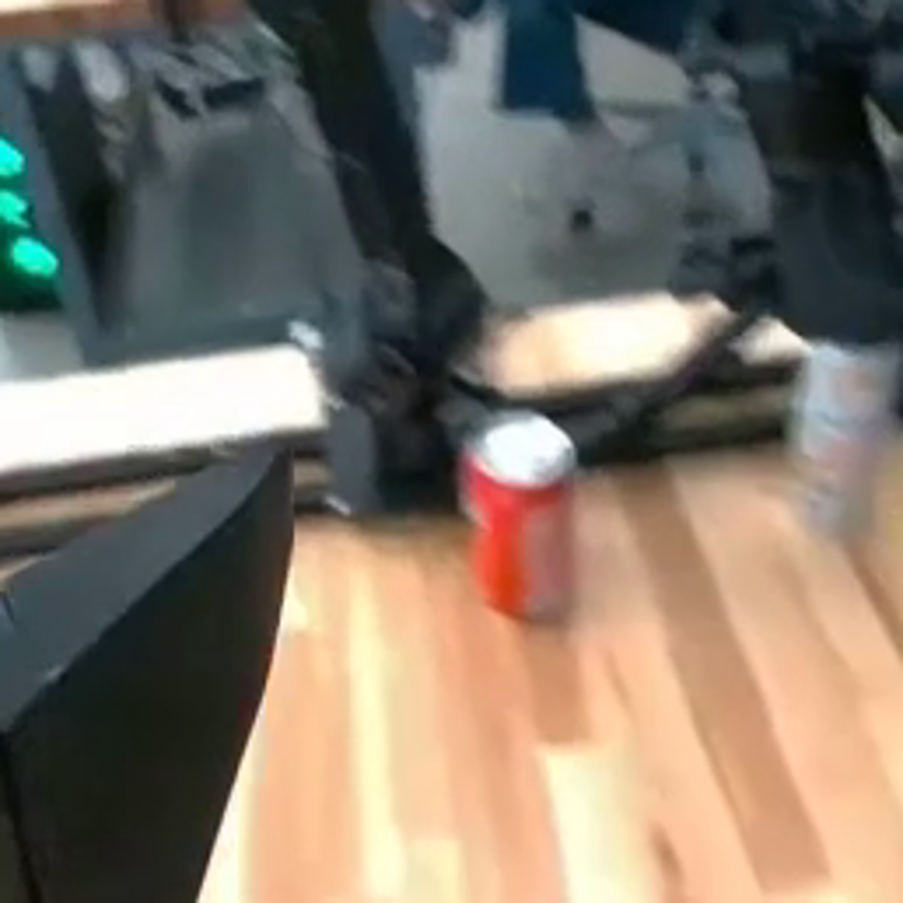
Q: check: width of the can seen at (523,456) < 2.5 centimeters?
A: No.
